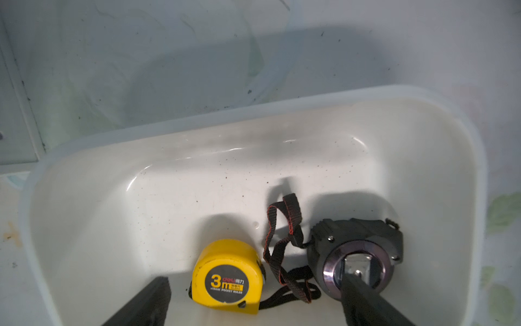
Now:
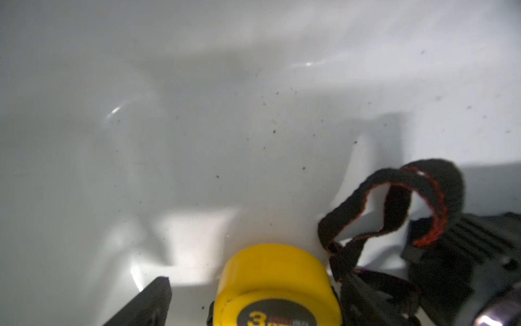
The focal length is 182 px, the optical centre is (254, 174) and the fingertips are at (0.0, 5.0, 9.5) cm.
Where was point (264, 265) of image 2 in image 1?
[221, 249]
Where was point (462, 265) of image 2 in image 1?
[315, 242]
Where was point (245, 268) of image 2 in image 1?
[210, 249]
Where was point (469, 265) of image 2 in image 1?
[316, 241]
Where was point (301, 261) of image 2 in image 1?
[240, 246]
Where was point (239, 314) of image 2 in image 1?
[206, 276]
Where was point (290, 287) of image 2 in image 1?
[232, 257]
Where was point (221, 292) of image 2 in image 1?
[196, 266]
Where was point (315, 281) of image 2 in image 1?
[246, 255]
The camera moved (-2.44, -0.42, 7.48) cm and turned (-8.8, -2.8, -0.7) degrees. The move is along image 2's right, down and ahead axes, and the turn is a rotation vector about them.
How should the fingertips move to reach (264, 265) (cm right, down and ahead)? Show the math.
Match in image 1: (221, 249)
Lens distortion: small
Corrected for the turn = (221, 249) rotated by (8.8, 2.8, 0.7) degrees = (231, 217)
Parallax in y = 217 - 265 = -48 px
Pixels from centre = 217 - 174 = 43 px
Depth = (focal length * move down - pixels from centre * move ahead) / parallax = (182 * (-0.42) - 43 * 7.48) / (-48) = (-76.44 - 321.64) / (-48) = -398.08 / (-48) = 8.3 cm
Right of the camera ~ 0.5 cm
Down from the camera ~ 3.9 cm
Offset = (right, down, depth) - fingertips = (0.5, 3.9, 8.3) - (0.0, 5.0, 9.5) = (0.5, -1.1, -1.2) cm
Between the fingers? maybe
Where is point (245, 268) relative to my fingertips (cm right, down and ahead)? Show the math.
Match in image 1: (210, 249)
Lens distortion: small
Corrected for the turn = (210, 249) rotated by (8.8, 2.8, 0.7) degrees = (221, 217)
Parallax in y = 217 - 268 = -51 px
Pixels from centre = 217 - 174 = 43 px
Depth = (focal length * move down - pixels from centre * move ahead) / parallax = (182 * (-0.42) - 43 * 7.48) / (-51) = (-76.44 - 321.64) / (-51) = -398.08 / (-51) = 7.8 cm
Right of the camera ~ -0.4 cm
Down from the camera ~ 3.7 cm
Offset = (right, down, depth) - fingertips = (-0.4, 3.7, 7.8) - (0.0, 5.0, 9.5) = (-0.4, -1.3, -1.7) cm
Between the fingers? no
